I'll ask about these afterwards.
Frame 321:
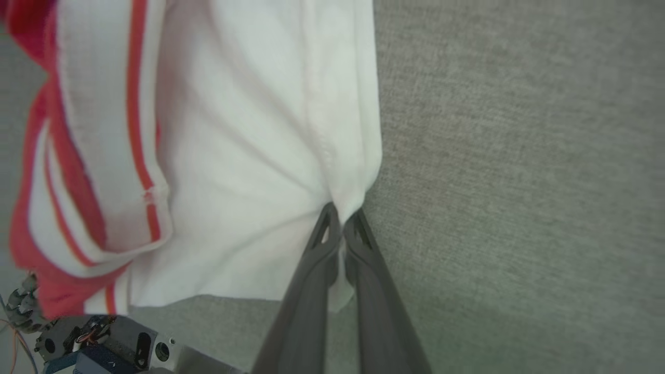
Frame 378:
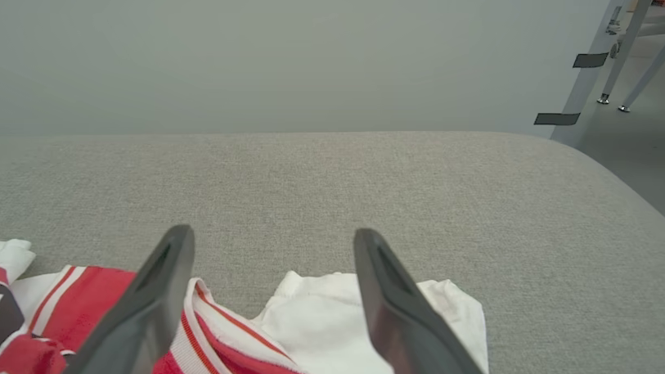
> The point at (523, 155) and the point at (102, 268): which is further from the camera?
the point at (523, 155)
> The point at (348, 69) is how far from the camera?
roughly 61.8 cm
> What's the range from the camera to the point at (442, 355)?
roughly 7.4 cm
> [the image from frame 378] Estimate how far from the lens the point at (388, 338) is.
roughly 8.4 cm
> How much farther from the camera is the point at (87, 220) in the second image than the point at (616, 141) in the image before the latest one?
20.9 cm
